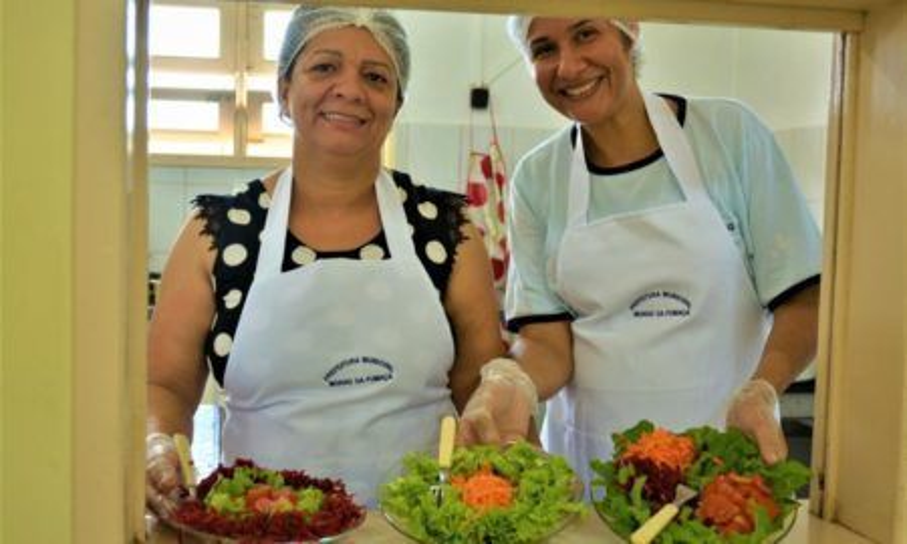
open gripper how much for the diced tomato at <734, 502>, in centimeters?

10.8 centimeters wide.

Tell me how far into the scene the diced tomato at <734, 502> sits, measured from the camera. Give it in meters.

It's about 1.875 meters away.

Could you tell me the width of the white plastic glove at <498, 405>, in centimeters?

That'd be about 11.2 centimeters.

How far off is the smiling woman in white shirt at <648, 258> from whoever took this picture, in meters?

It's about 2.801 meters away.

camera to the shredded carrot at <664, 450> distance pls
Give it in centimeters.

197.7 centimeters or so.

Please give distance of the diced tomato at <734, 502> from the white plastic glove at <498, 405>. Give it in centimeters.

Close to 56.8 centimeters.

